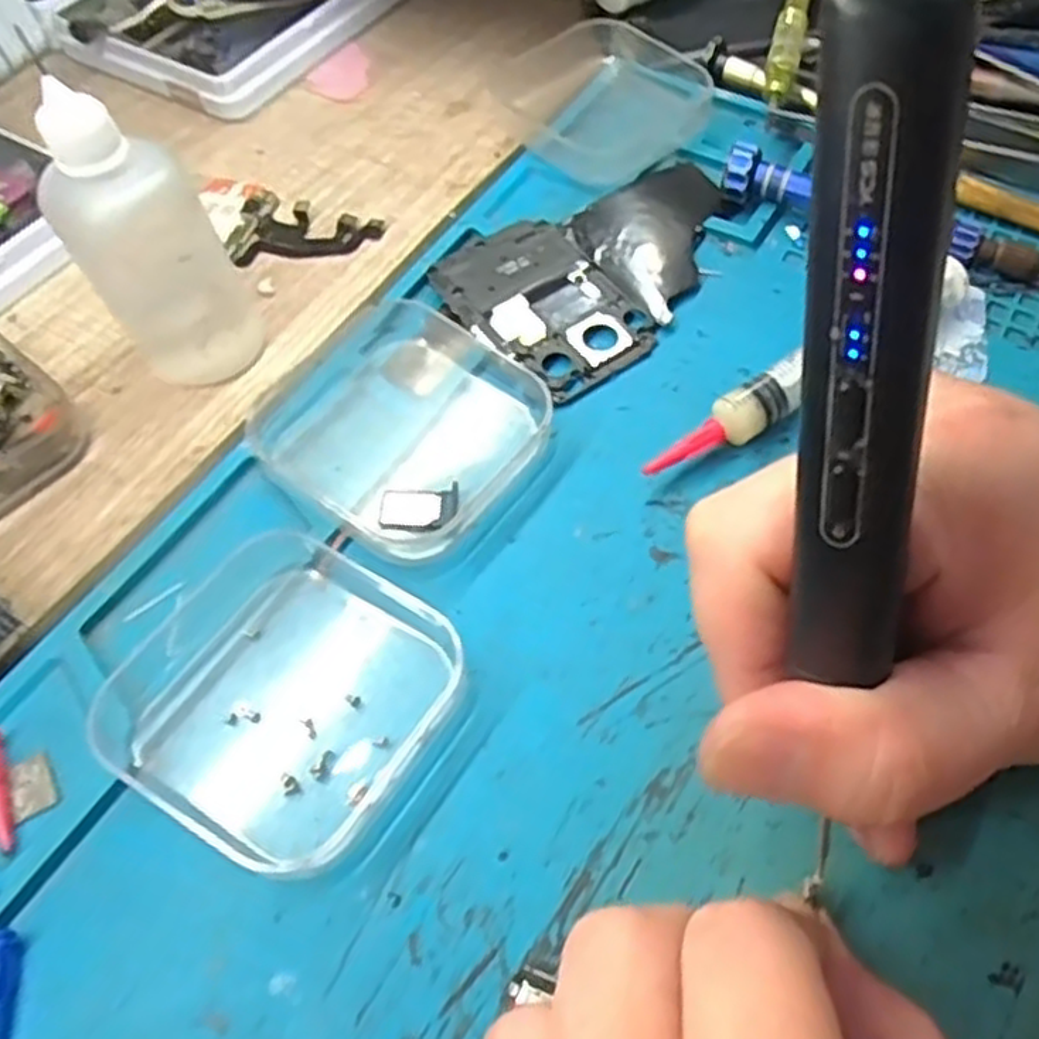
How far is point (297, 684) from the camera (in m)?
0.20
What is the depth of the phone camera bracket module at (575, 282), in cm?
28.3
